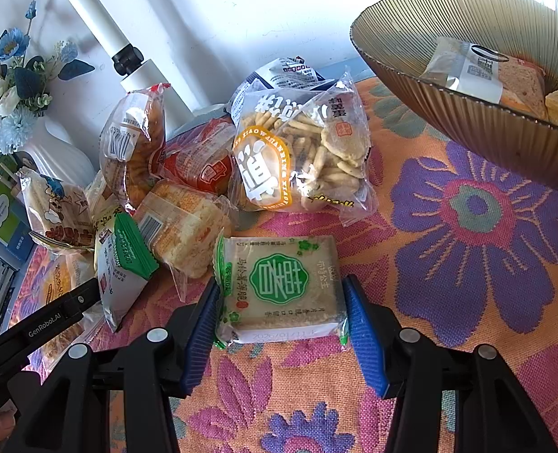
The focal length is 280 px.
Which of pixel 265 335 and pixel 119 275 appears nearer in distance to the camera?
pixel 265 335

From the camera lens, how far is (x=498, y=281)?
3.45 inches

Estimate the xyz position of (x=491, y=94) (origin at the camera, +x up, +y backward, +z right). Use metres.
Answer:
(0.066, -0.099, 0.109)

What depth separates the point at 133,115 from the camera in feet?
0.606

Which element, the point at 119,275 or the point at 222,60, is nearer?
the point at 119,275

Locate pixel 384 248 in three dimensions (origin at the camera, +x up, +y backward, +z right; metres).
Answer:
(-0.011, -0.124, 0.049)

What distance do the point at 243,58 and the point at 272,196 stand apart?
0.829 feet

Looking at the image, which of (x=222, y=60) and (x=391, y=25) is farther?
(x=222, y=60)

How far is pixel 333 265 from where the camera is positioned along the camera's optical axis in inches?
4.52

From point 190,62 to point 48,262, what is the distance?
0.355 m

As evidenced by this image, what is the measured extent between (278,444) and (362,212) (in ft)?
0.393

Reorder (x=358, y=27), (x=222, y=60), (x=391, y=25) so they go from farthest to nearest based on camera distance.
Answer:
(x=222, y=60) → (x=391, y=25) → (x=358, y=27)

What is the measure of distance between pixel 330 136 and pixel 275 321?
0.086m

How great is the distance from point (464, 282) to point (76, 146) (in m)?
0.579

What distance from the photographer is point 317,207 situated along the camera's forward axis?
14.0cm

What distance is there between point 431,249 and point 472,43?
0.199 meters

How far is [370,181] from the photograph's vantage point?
0.152m

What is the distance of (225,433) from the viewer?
0.327 ft

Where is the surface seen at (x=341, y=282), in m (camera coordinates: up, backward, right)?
(-0.023, -0.112, 0.026)

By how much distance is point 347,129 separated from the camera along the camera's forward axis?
122 millimetres

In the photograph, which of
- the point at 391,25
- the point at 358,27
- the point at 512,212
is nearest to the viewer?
the point at 512,212

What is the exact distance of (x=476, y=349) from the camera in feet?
0.200

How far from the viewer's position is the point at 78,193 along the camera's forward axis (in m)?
0.193
